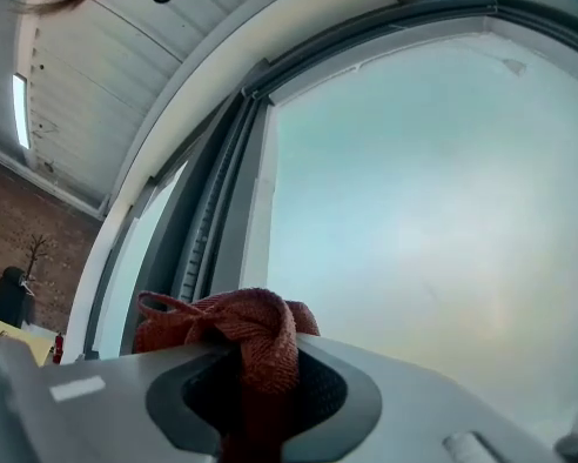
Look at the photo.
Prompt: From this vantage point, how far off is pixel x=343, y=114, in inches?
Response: 12 inches

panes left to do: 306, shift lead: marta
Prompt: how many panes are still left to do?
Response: 306 panes

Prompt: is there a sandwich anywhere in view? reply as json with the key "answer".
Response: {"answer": "no"}

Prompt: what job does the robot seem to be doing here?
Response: it looks like it's wiping down a window.

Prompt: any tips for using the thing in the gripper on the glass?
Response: keep it bunched up and press it flat with light, even pressure so it doesn't slip.

